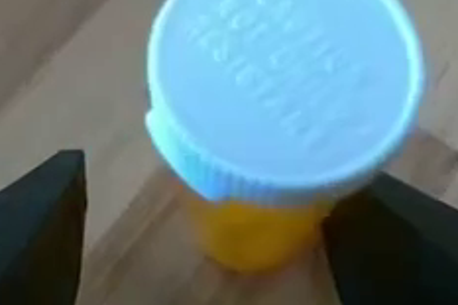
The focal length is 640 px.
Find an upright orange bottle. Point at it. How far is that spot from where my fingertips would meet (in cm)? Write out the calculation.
Where the fingertips would meet: at (214, 184), depth: about 11.0 cm
Upright orange bottle: at (270, 156), depth: about 5.8 cm
Ahead = object depth - fingertip depth = 5.8 - 11.0 = -5.2 cm
Right of the fingertips: about 0.0 cm
Down from the fingertips: about -1.1 cm
Straight-line distance = sqrt(ahead^2 + right^2 + down^2) = sqrt((-5.2)^2 + 0.0^2 + (-1.1)^2) = 5.3 cm
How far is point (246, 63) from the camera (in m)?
0.062
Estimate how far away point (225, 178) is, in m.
0.059
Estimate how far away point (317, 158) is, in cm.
5.8
